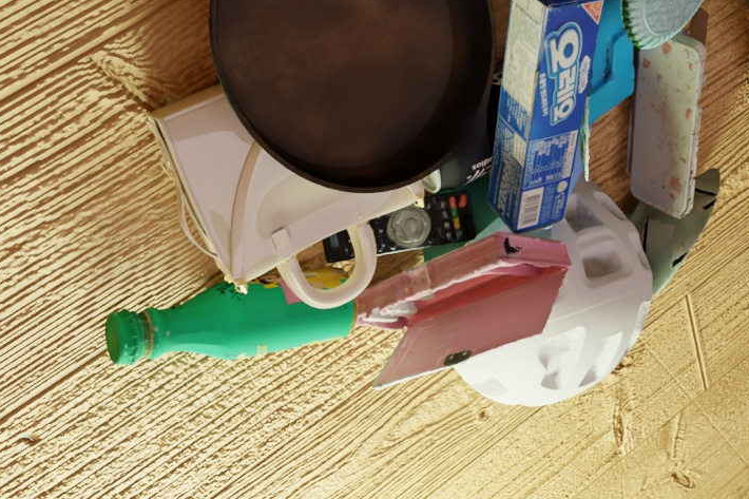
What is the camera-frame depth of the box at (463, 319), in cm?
88.9
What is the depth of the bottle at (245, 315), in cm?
84.2
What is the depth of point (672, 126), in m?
0.987
